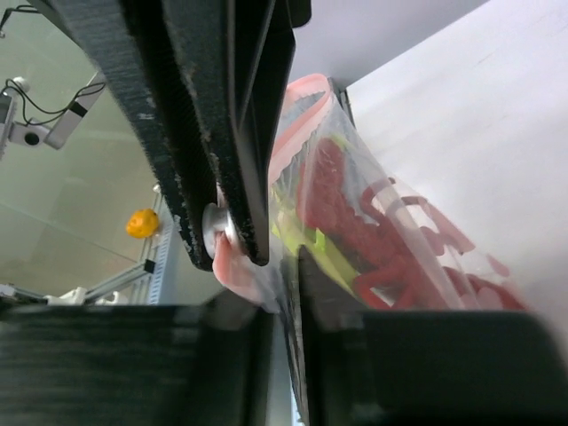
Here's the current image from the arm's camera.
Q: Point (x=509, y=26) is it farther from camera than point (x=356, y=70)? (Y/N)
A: N.
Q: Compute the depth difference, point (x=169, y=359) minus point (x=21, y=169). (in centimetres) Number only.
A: -79.8
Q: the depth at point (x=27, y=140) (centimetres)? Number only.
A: 53.4
